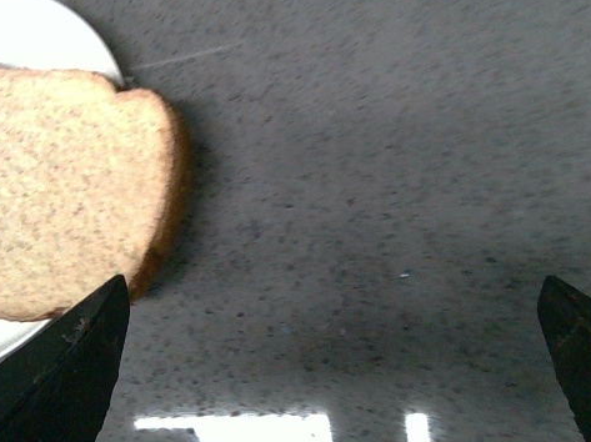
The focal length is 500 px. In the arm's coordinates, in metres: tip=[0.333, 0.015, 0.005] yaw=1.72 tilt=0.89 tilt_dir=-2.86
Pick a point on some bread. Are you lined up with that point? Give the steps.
Bread: at (35, 191)
Spot straight below the gripper: (341, 325)
Offset right in the picture ≈ -0.121 m
Offset up in the picture ≈ 0.050 m
Picture right, in the arm's axes = (cos(yaw), sin(yaw)) = (cos(1.72), sin(1.72)) = (-0.149, 0.989)
Picture up, in the arm's axes = (-sin(yaw), cos(yaw)) = (-0.989, -0.149)
Move = offset right · picture right + offset up · picture up = -0.121 · (-0.149, 0.989) + 0.050 · (-0.989, -0.149) = (-0.031, -0.127) m
Target = tip + move = (0.333, 0.015) + (-0.031, -0.127) = (0.302, -0.112) m
Length of the move = √((-0.031)² + (-0.127)²) = 0.131 m
Lined up (within 0.02 m)? 0.131 ≥ 0.02, so no
